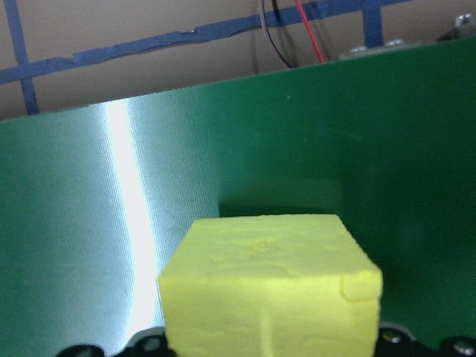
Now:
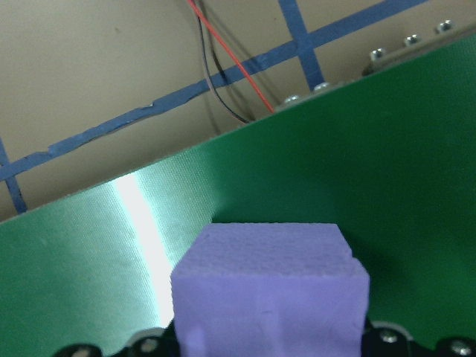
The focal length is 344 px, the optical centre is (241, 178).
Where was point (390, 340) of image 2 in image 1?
on the gripper
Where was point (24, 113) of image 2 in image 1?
[54, 11]
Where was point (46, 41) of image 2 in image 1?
out of view
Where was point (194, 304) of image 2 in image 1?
moved
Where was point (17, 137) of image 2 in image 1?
[41, 37]
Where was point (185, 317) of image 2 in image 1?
moved
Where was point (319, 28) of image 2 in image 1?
out of view
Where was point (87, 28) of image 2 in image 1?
out of view
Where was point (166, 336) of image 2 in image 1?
on the gripper
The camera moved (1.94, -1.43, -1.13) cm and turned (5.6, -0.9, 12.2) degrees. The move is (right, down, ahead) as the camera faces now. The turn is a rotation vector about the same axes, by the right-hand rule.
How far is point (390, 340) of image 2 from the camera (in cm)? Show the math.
In image 1: it moves with the camera, so can't triangulate
Depth by eye ≈ 10.7 cm
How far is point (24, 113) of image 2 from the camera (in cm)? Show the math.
In image 1: (54, 11)
Lens distortion: small
With the camera's turn undone = (54, 11) rotated by (-5.6, 0.9, -12.2) degrees = (41, 92)
Parallax in y = 92 - 113 = -21 px
Pixels from centre = 92 - 178 = -86 px
Depth = (focal length · move down - pixels from centre · move ahead) / parallax = (344 · (-1.43) - (-86) · (-1.13)) / (-21) = (-491.92 - 97.18) / (-21) = -589.1 / (-21) = 28.1 cm
